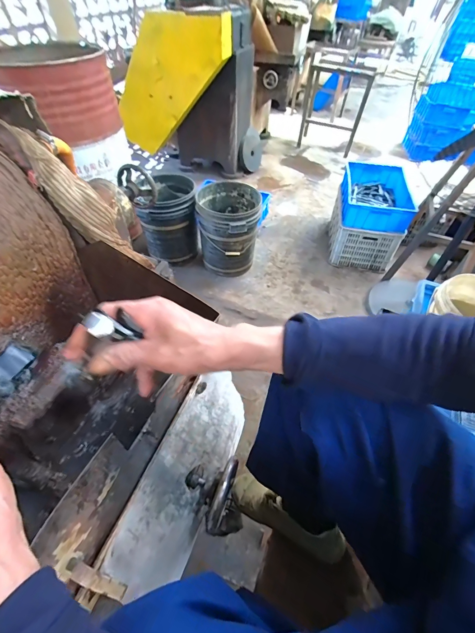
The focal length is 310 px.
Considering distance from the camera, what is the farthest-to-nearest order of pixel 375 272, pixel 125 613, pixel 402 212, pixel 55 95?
pixel 375 272 > pixel 402 212 > pixel 55 95 > pixel 125 613

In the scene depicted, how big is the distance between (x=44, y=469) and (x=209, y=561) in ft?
2.55

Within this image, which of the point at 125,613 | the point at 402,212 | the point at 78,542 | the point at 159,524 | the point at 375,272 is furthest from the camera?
the point at 375,272

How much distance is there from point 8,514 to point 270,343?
23.0 cm

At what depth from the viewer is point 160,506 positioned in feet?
1.48

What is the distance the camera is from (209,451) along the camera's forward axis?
548 mm

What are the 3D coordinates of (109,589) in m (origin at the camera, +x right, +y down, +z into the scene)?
(-0.152, 0.323, 0.361)

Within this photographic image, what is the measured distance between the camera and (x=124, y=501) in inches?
15.62

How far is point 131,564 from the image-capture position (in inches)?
16.39

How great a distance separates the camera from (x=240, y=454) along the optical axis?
3.889 ft

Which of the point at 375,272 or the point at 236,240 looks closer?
the point at 236,240

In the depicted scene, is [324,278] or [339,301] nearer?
[339,301]

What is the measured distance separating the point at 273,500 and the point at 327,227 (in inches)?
81.64

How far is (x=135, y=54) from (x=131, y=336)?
2.60 m

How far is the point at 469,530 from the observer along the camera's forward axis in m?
0.29

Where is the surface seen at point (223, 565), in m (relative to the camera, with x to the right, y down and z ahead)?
(-0.045, 0.789, 0.966)

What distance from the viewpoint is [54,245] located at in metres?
0.52

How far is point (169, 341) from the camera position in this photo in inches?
10.73

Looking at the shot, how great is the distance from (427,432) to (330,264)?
1823 mm

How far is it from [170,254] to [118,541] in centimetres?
166.9

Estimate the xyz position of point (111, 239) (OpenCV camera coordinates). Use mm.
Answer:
(-232, -142, 565)

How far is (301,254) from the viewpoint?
2.10m

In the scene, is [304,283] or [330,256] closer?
[304,283]
